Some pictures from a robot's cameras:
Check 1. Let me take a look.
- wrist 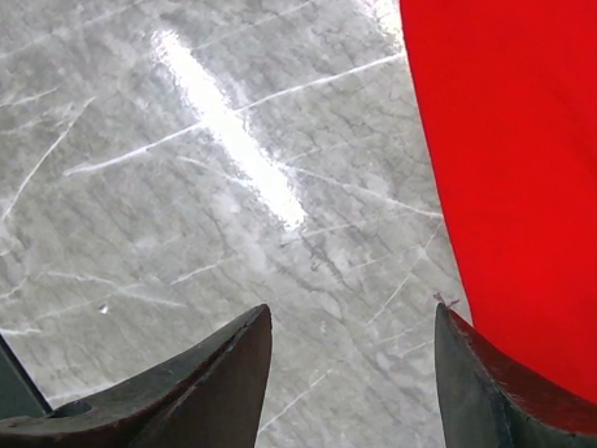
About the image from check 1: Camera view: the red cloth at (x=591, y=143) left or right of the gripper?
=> Right.
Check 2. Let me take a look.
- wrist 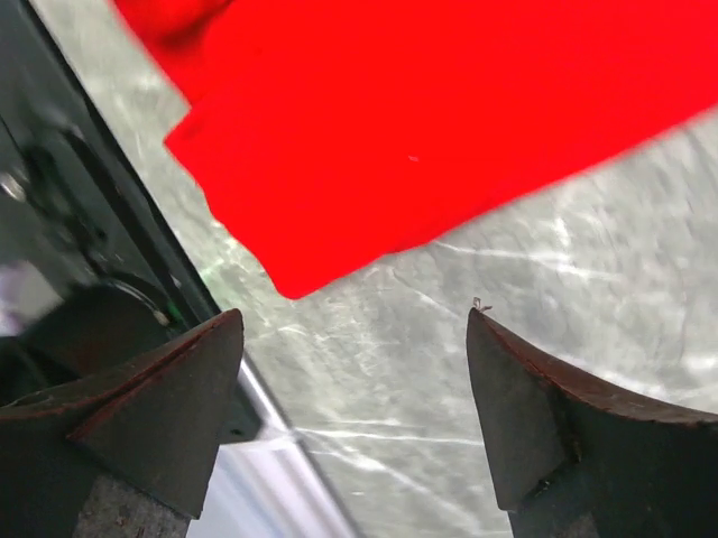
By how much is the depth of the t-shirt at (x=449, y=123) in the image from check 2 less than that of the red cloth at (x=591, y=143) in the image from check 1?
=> 2.6 inches.
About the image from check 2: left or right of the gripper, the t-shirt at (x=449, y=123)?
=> Right.
